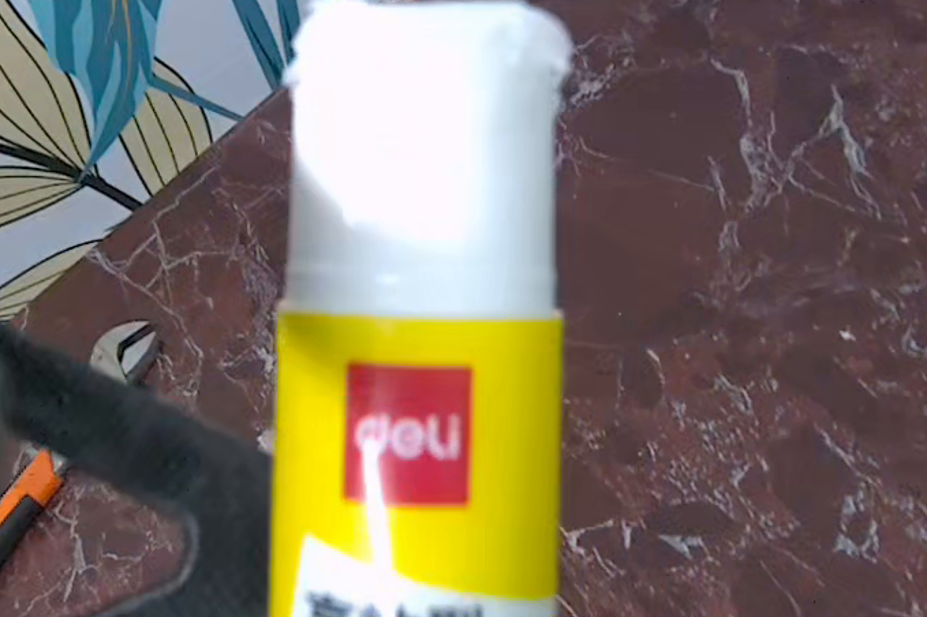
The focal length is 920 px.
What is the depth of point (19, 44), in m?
0.594
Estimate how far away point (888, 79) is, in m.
0.467
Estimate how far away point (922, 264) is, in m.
0.404
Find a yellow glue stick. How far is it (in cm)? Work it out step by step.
Position in the image: (423, 332)
Edge pixels: (274, 512), (557, 519)
Size in the image = √((557 - 274)² + (519 - 512)²) = 283 px
Actual size ≈ 2.3 cm
Distance from the camera = focal length × actual size / size in the image = 920 × 2.3 / 283 = 7.5 cm
